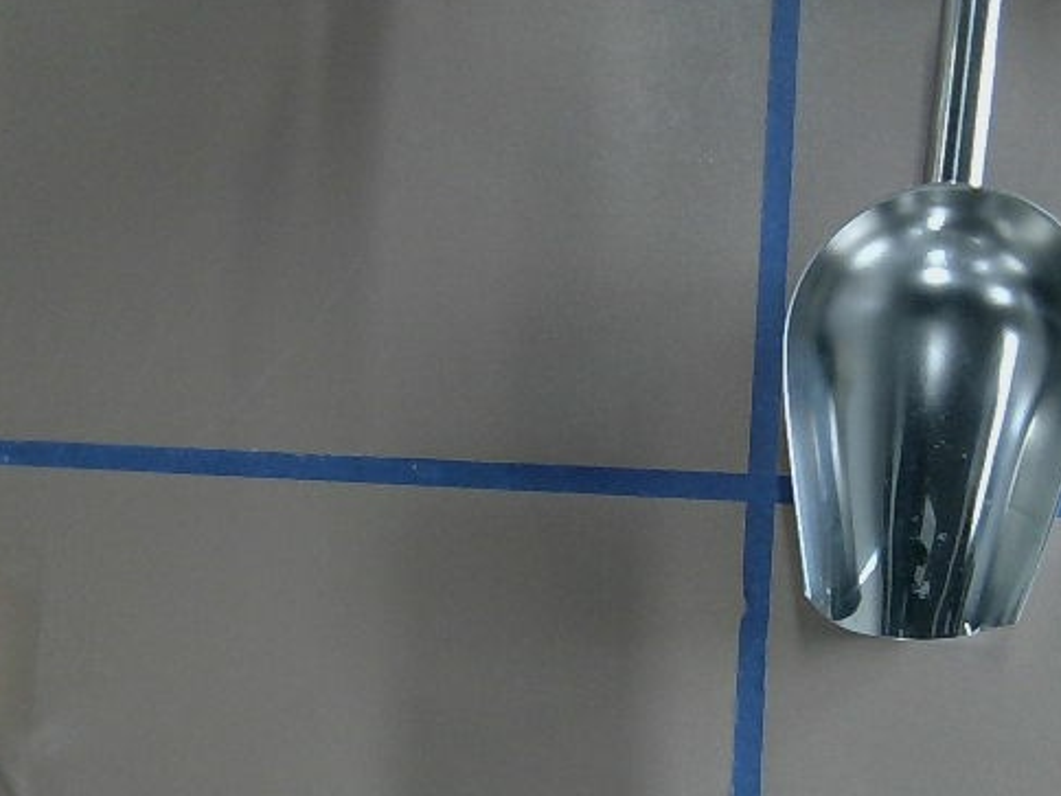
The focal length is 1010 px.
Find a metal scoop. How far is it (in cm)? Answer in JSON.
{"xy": [945, 325], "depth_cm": 32.4}
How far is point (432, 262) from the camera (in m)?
0.379
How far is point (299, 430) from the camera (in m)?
0.380
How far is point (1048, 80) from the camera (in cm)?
35.8
